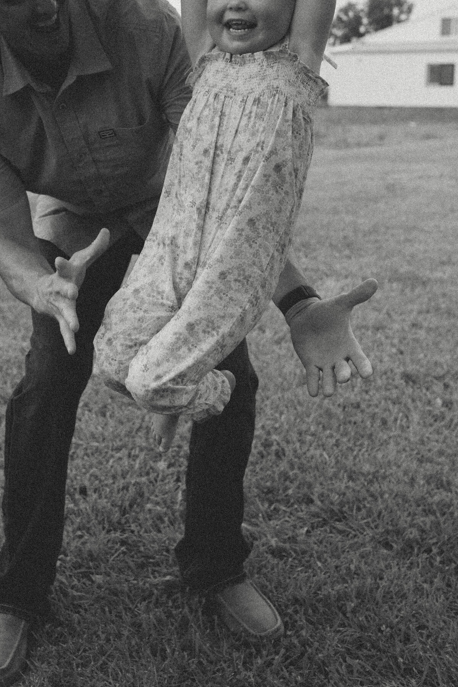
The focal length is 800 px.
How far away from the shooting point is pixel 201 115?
193cm

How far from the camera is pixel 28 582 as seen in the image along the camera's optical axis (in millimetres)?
2512

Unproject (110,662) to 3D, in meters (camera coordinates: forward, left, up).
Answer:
(2.45, 0.36, -0.97)

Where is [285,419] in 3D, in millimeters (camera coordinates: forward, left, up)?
(3867, -270, -365)

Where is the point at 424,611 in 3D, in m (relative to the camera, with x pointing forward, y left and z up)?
(2.62, -0.64, -0.87)

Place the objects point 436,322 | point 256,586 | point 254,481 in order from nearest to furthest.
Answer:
point 256,586 → point 254,481 → point 436,322

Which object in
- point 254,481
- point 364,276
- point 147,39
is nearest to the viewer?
point 147,39

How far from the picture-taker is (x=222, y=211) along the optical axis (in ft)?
6.28

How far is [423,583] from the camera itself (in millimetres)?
2766

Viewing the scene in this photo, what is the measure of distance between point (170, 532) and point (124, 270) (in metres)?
1.11

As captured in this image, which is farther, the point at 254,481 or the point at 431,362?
the point at 431,362

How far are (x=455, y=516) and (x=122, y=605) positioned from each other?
1335mm

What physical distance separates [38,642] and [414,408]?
2201 millimetres

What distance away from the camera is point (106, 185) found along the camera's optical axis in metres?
2.37

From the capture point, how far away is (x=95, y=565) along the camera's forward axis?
2.94 m

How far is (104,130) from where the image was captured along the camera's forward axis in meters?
2.29

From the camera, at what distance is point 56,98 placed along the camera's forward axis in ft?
7.30

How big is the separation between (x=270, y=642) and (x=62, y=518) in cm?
77

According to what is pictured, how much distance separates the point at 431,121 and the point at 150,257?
69.8 ft

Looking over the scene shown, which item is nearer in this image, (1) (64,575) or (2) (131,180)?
(2) (131,180)

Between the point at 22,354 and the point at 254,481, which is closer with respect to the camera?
the point at 254,481

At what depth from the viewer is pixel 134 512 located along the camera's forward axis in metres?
3.24

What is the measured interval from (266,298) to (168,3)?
107 cm
